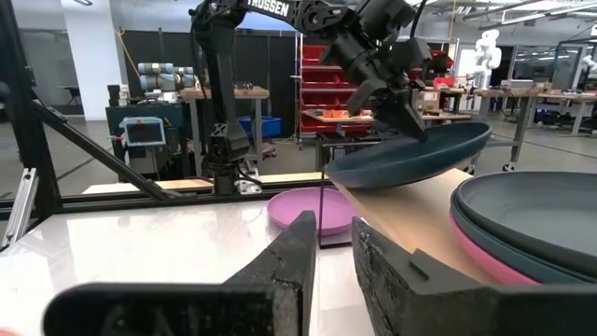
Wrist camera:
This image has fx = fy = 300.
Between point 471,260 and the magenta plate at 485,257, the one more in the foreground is the magenta plate at 485,257.
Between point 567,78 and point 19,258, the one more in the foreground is point 19,258.
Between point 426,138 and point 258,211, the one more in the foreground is point 426,138.
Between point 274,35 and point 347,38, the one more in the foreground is point 347,38.
